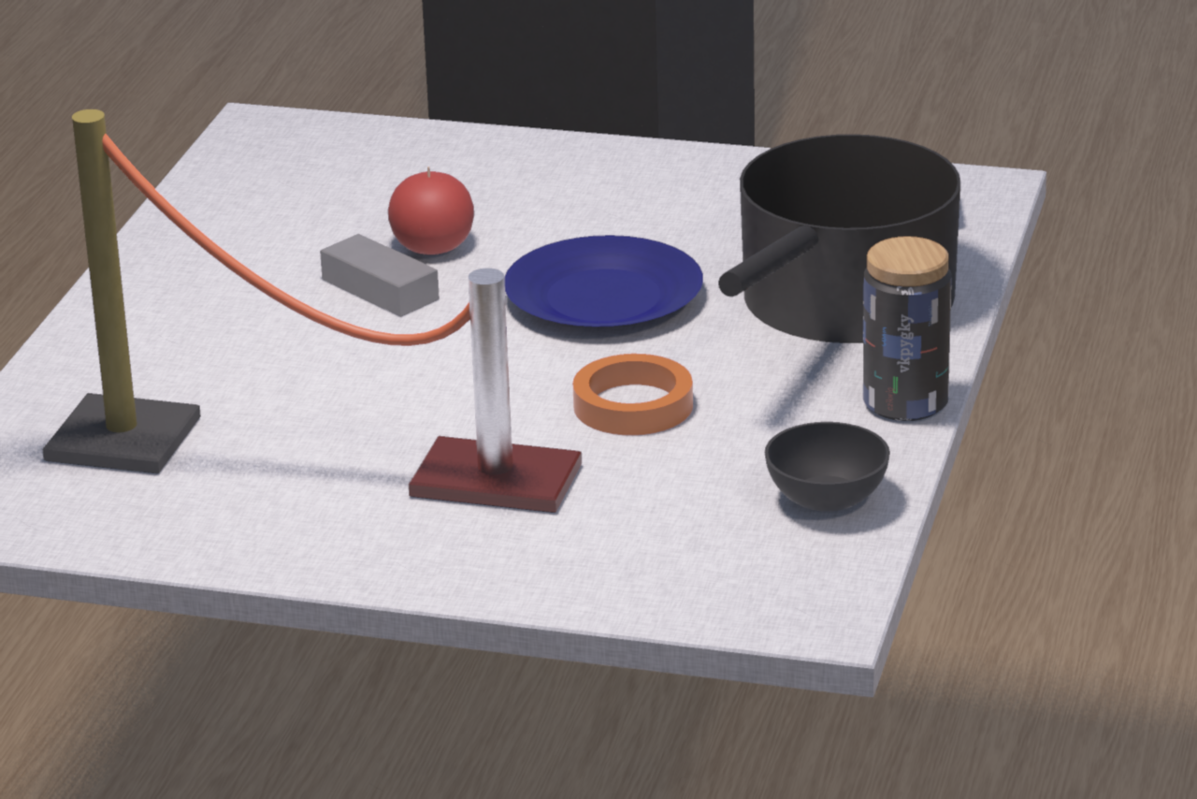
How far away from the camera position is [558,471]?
9.651 feet

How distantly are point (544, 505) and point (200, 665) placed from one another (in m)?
1.532

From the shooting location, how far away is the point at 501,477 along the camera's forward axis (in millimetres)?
2935

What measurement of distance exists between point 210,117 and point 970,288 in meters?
2.753

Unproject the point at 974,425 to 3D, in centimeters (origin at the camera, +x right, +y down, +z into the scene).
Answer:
(51.5, 3.5, 482.2)

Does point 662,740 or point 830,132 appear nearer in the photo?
point 662,740

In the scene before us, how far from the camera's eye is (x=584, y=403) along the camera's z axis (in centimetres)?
302.9

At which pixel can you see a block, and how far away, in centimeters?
(380, 274), 323.0 centimeters

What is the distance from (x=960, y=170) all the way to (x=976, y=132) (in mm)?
2214

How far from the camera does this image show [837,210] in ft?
10.840

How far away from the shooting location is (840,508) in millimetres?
2884

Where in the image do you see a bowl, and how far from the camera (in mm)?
[827, 464], 2946 mm

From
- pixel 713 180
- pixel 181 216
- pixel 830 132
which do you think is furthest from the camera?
pixel 830 132

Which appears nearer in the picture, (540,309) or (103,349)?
(103,349)

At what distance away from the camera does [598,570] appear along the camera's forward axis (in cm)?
283.1

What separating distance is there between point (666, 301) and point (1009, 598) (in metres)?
1.343

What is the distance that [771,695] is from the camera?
13.973 feet

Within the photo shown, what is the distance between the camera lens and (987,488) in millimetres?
4672

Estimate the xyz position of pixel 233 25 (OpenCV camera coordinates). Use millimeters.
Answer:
(-635, -649, 6125)
